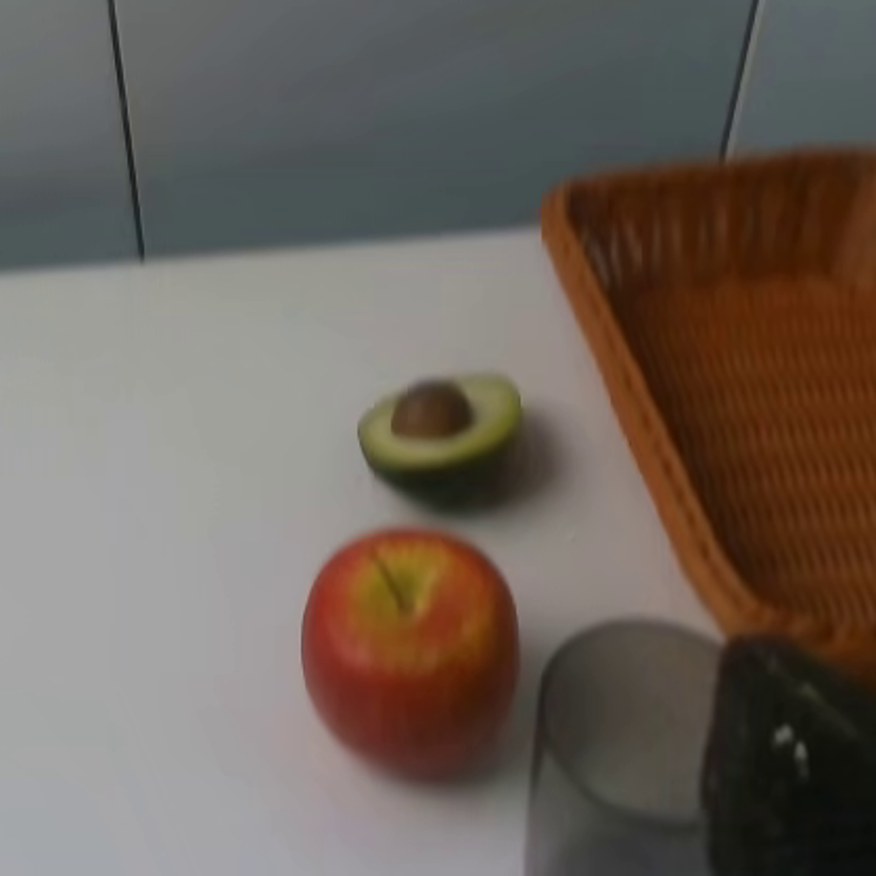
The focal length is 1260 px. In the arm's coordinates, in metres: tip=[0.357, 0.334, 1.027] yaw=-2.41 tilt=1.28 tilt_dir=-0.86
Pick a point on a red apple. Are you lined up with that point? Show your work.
Red apple: pixel (408, 653)
Where the gripper would land if lowered vertically: below the picture
Error right in the picture ≈ 0.064 m
Error up in the picture ≈ 0.194 m
Picture right, in the arm's axes = (cos(yaw), sin(yaw)) = (cos(-2.41), sin(-2.41)) = (-0.744, -0.668)
Picture up, in the arm's axes = (-sin(yaw), cos(yaw)) = (0.668, -0.744)
Move = error right × picture right + error up × picture up = 0.064 × (-0.744, -0.668) + 0.194 × (0.668, -0.744) = (0.082, -0.187) m
New position = tip + move = (0.357, 0.334) + (0.082, -0.187) = (0.439, 0.147) m
Length of the move = √(0.082² + (-0.187)²) = 0.204 m
Lined up (within 0.02 m)? 0.204 ≥ 0.02, so no
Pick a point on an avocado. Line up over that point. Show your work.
Avocado: pixel (440, 433)
Where the gripper would land if lowered vertically: below the picture
Error right in the picture ≈ 0.093 m
Error up in the picture ≈ 0.325 m
Picture right, in the arm's axes = (cos(yaw), sin(yaw)) = (cos(-2.41), sin(-2.41)) = (-0.744, -0.668)
Picture up, in the arm's axes = (-sin(yaw), cos(yaw)) = (0.668, -0.744)
Move = error right × picture right + error up × picture up = 0.093 × (-0.744, -0.668) + 0.325 × (0.668, -0.744) = (0.148, -0.304) m
New position = tip + move = (0.357, 0.334) + (0.148, -0.304) = (0.505, 0.030) m
Length of the move = √(0.148² + (-0.304)²) = 0.338 m
Lined up already (within 0.02 m)? 0.338 ≥ 0.02, so no
